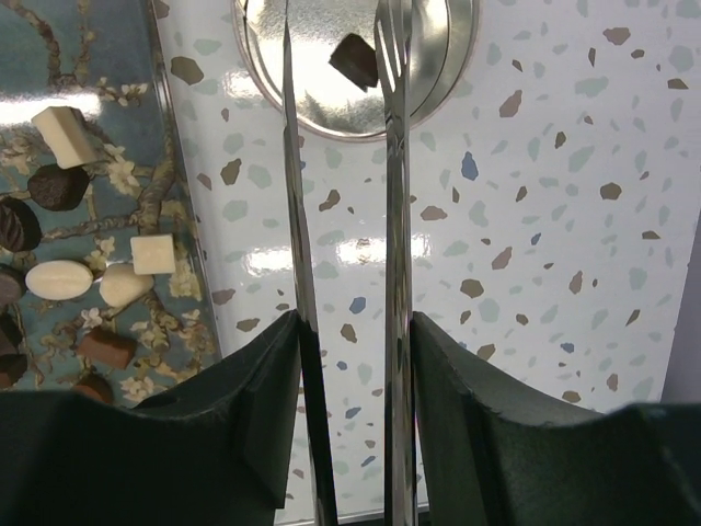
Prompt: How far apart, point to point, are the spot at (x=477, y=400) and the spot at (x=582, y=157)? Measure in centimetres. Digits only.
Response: 32.6

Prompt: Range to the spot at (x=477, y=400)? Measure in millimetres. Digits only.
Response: 73

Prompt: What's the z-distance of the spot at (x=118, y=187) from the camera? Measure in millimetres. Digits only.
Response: 294

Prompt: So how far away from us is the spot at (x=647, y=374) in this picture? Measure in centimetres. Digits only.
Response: 41.6

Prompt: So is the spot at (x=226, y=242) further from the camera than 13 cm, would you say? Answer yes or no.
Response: Yes

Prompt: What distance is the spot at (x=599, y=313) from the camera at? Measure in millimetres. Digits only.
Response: 386

